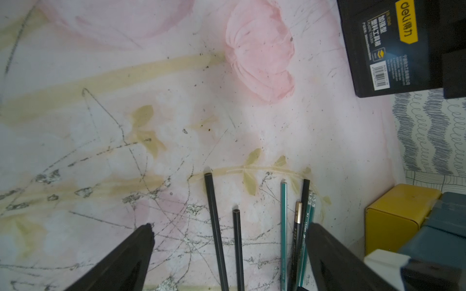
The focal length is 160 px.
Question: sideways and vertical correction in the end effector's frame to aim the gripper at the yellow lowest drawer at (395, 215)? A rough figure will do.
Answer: Shift 12 inches to the right and 6 inches down.

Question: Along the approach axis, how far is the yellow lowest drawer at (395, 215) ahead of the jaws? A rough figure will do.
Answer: 6 inches or so.

